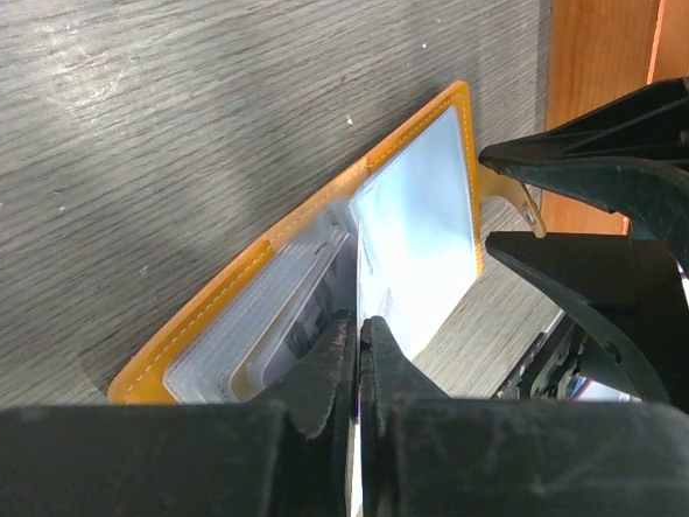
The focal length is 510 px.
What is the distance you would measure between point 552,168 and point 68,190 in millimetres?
147

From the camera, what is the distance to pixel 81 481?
0.031 m

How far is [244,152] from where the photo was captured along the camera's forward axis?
0.438ft

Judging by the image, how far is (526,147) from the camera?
198 millimetres

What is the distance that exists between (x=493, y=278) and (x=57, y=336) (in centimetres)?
21.9

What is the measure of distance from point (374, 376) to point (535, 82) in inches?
8.34

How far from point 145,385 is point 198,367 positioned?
1.4 cm

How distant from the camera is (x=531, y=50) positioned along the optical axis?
9.28 inches

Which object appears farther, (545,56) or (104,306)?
(545,56)

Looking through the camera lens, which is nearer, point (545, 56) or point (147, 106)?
point (147, 106)

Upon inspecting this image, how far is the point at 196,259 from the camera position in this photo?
0.131 metres

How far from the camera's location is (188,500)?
0.030 meters

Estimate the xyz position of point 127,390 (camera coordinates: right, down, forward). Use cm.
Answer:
(-5.1, 3.1, 12.0)

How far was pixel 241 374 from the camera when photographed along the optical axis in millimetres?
121

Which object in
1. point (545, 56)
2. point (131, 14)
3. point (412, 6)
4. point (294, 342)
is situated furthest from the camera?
point (545, 56)

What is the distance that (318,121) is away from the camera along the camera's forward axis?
15.0 cm

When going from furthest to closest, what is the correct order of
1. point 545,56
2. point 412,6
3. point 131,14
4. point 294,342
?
point 545,56 → point 412,6 → point 294,342 → point 131,14

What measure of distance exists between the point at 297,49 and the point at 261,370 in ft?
0.280

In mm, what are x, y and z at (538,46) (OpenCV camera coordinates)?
(94, -103, 240)

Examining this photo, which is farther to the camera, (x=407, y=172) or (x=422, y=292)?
(x=422, y=292)

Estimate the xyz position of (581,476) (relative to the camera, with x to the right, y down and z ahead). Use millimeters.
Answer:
(14, 13, 30)

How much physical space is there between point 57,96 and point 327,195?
0.252 ft

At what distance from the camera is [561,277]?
196 mm
